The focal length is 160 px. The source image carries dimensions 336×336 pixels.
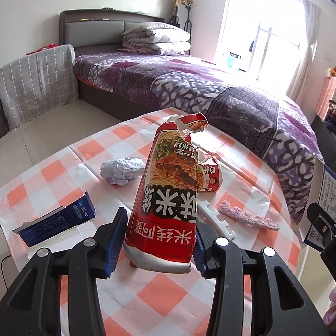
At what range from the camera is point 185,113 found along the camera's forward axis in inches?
23.73

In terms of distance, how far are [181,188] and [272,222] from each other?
33.4 cm

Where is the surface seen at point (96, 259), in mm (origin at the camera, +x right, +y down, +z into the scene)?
(-34, 44, 63)

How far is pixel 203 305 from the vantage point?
0.591 ft

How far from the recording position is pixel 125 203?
0.29 meters

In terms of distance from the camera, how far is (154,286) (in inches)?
7.72

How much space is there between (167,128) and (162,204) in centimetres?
5.3

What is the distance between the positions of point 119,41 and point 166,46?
57.7 cm

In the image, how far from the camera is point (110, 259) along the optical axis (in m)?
0.07

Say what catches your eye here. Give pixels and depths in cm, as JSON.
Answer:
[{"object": "dark blue box", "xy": [56, 221], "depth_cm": 20.7}, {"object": "white toothed strip", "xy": [214, 218], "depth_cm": 28.3}, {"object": "torn red noodle packet", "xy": [164, 207], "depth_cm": 8.3}, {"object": "checked tablecloth", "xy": [53, 187], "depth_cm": 28.0}]

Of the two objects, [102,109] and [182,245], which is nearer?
[182,245]

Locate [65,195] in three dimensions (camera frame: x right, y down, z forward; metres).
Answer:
(-0.204, 0.055, 0.274)

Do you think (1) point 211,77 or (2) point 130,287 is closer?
(2) point 130,287

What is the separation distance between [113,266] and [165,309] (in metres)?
0.19

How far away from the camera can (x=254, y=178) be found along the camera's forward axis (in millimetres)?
388

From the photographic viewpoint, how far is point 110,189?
306 millimetres

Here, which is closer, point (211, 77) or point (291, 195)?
point (291, 195)

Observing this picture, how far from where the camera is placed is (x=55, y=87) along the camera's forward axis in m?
0.92
